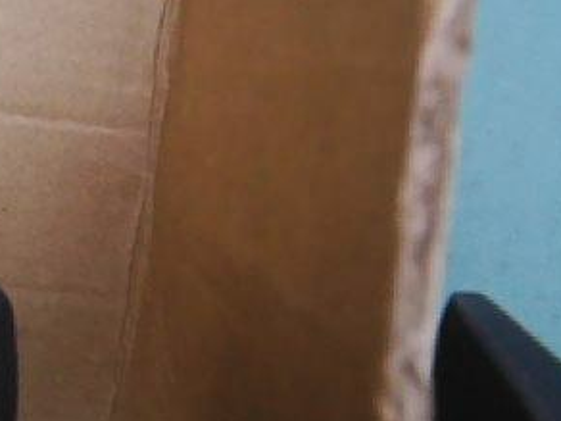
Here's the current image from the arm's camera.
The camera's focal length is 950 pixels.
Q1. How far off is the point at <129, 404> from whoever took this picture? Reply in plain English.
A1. 6.5 inches.

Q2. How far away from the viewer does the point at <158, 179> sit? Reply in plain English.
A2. The camera is 6.5 inches from the point at <158, 179>.

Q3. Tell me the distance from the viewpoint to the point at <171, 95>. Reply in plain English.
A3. 6.4 inches.

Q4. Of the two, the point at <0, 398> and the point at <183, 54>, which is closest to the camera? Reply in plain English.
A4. The closer one is the point at <0, 398>.

